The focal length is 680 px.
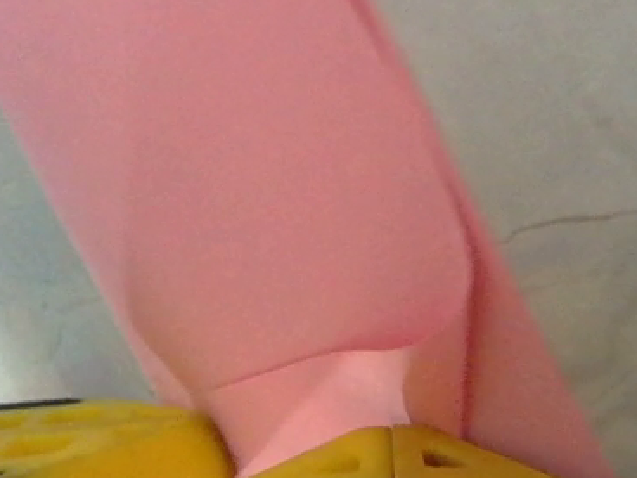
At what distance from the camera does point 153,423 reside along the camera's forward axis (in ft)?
0.421

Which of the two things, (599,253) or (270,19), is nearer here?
(599,253)

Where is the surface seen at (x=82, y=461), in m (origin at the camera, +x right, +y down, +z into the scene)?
(-0.037, 0.035, 0.112)

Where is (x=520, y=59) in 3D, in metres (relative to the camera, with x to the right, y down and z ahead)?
(0.019, -0.017, 0.062)

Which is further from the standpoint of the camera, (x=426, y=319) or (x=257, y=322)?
(x=257, y=322)

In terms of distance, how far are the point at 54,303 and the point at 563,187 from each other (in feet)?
0.475

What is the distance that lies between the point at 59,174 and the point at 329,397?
0.080 meters

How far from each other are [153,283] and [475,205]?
7.8cm

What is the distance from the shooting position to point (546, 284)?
2.70 inches

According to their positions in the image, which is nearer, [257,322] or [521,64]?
[521,64]

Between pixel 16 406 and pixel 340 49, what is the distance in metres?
0.111

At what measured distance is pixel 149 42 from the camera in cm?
10.6

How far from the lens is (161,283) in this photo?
130 mm

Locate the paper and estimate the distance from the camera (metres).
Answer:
(184, 103), 0.105 metres

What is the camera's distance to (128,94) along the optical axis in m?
0.116

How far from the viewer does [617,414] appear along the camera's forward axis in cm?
6.8

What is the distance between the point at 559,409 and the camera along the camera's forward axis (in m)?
0.073

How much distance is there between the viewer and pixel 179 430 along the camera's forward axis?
12.5 centimetres
